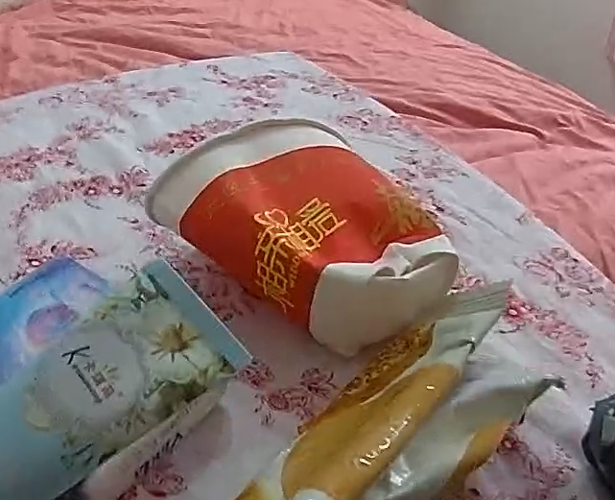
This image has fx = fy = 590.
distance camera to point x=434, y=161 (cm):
31.0
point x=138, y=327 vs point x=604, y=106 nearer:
point x=138, y=327
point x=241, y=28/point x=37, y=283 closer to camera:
point x=37, y=283
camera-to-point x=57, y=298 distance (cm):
16.5
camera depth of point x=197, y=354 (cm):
13.3
